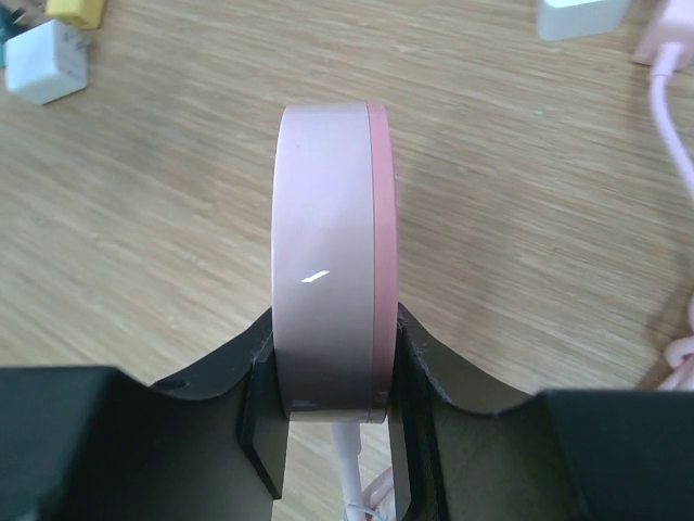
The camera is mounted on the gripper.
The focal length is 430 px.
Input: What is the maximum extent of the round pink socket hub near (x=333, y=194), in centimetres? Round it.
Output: around 8 cm
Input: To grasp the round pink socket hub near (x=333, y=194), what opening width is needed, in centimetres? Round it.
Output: Best guess: 3 cm.
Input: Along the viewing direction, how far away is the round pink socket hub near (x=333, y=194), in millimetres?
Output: It's 93 mm away.
